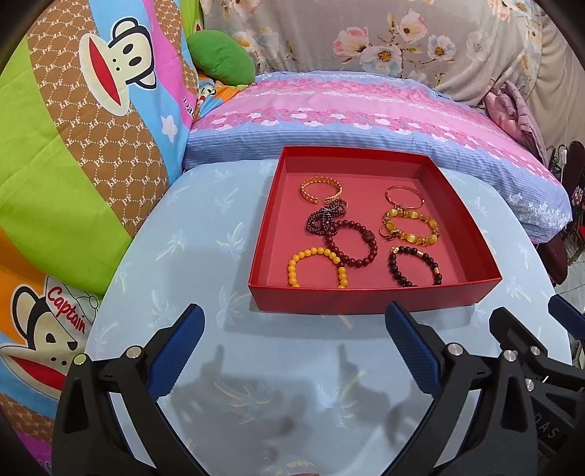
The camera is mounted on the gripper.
**Question:** Let me know the depth of the spot at (444, 74). Give it in cm. Digits only.
**Answer:** 73.4

**Question:** Let me know the depth of the red tray at pixel (369, 300). Give it in cm. Digits only.
**Answer:** 16.8

**Question:** Let me know the depth of the spot at (324, 160). Give it in cm. Digits only.
**Answer:** 33.2

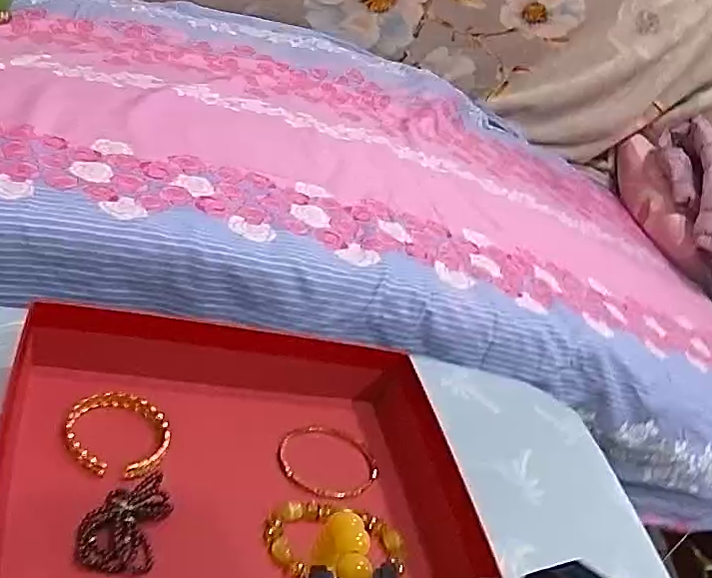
**Question:** Let me know the depth of the red tray at pixel (3, 574). Give it in cm. Digits only.
**Answer:** 22.1

**Question:** Let me know the depth of the gold cuff at pixel (118, 436). Give it in cm. Digits only.
**Answer:** 31.3

**Question:** Let me know the depth of the spot at (675, 249). Give it in cm. Digits only.
**Answer:** 105.8

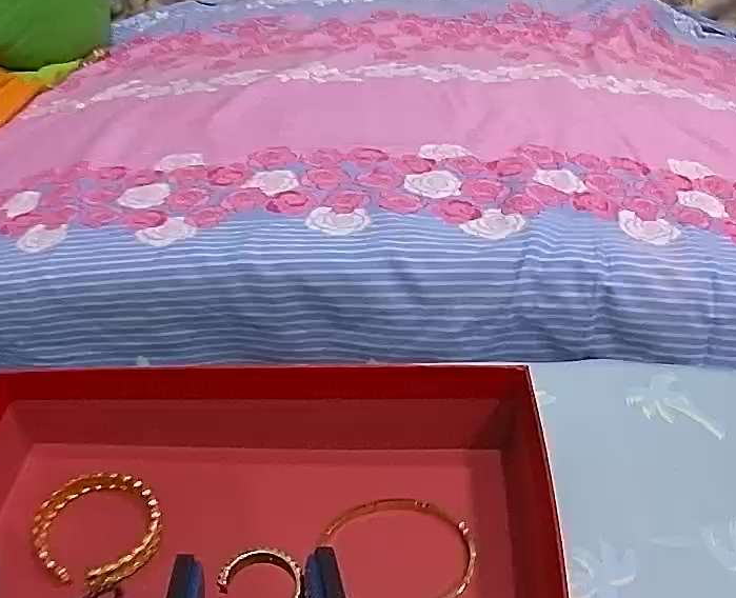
**Question:** Let me know the depth of the spot at (299, 329). Give it in cm. Digits only.
**Answer:** 36.7

**Question:** Let me know the depth of the spot at (393, 91). Give it in cm. Digits only.
**Answer:** 58.9

**Question:** Let me know the depth of the spot at (499, 531). Give it in cm. Digits only.
**Answer:** 24.5

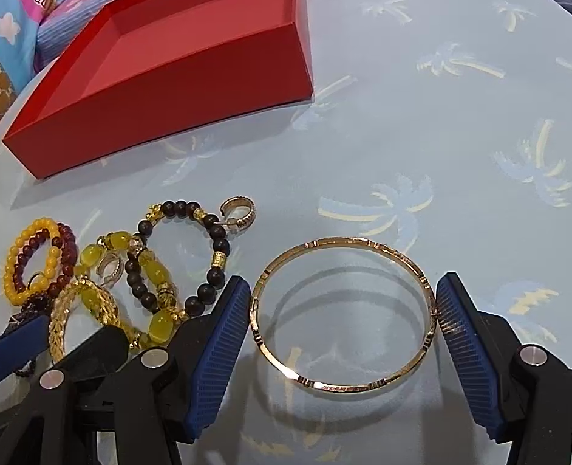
**Question:** Let me know the depth of the light blue palm-print cloth at pixel (525, 146). Give it in cm. Digits only.
**Answer:** 15.2

**Question:** Let me know the depth of the spot at (22, 247). Give it in cm. Digits only.
**Answer:** 21.7

**Question:** Let me know the depth of the spot at (544, 318). Give it in cm. Digits only.
**Answer:** 11.3

